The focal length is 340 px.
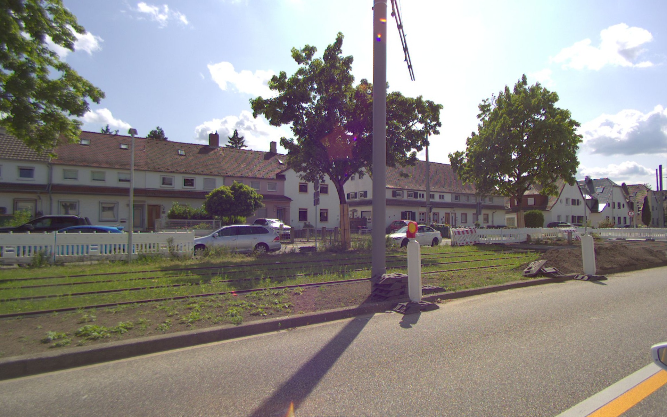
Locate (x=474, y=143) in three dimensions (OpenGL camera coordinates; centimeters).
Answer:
(1088, 512, -2691)

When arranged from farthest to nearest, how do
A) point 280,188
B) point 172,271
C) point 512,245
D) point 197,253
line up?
point 280,188
point 512,245
point 197,253
point 172,271

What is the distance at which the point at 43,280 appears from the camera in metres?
8.34

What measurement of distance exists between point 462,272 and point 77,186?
28.6 metres

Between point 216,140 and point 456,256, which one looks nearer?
point 456,256

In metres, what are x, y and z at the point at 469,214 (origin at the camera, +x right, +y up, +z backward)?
(19.82, -0.48, -50.65)

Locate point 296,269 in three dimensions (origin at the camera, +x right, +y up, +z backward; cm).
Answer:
(-118, -167, -1013)

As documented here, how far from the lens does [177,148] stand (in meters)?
33.0

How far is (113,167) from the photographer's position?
90.5 feet

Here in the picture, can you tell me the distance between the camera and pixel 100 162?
27.3 metres

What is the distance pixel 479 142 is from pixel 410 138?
9198mm

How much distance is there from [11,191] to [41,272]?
2126 cm

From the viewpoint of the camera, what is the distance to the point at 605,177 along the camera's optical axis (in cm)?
6791

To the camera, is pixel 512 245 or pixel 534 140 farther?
pixel 534 140

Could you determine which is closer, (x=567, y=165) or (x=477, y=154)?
(x=477, y=154)

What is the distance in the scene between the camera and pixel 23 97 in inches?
497

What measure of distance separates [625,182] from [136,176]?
9794cm

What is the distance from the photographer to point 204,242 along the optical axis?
1403 cm

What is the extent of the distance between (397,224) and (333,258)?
79.2ft

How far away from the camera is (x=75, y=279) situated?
28.5 ft

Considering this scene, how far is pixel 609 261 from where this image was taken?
451 inches

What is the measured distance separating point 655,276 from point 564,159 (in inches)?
742

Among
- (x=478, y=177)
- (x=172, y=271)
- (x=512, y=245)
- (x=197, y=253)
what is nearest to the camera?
(x=172, y=271)
